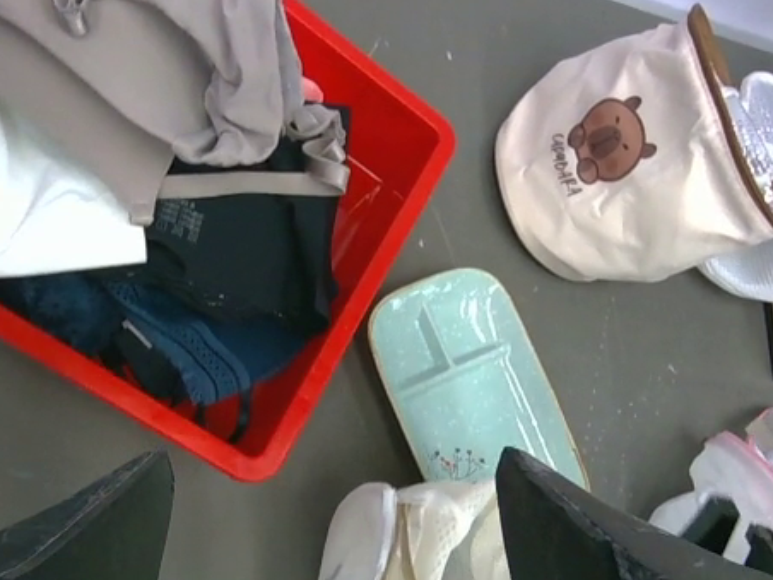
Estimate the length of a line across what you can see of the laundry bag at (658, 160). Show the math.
Actual span ≈ 19.1 cm
Edge pixels: (610, 42), (700, 262)
Span in the image = √((700 − 610)² + (262 − 42)²) = 238 px
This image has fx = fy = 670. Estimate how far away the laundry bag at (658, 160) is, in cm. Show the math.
Distance from the camera = focal length × actual span / span in the image = 670 × 19.1 / 238 = 53.8 cm
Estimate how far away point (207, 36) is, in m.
0.282
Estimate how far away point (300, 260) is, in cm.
39.5
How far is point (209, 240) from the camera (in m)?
0.356
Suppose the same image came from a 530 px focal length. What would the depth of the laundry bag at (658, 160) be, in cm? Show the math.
Distance from the camera = focal length × actual span / span in the image = 530 × 19.1 / 238 = 42.5 cm
